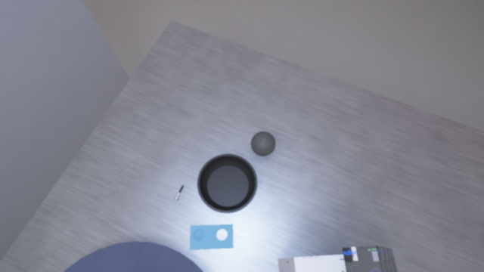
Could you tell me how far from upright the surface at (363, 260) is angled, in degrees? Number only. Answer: 61
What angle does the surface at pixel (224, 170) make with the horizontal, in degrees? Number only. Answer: 1
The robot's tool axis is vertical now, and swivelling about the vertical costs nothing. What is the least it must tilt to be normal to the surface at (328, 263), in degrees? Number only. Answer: 0
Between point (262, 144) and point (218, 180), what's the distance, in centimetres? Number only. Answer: 9
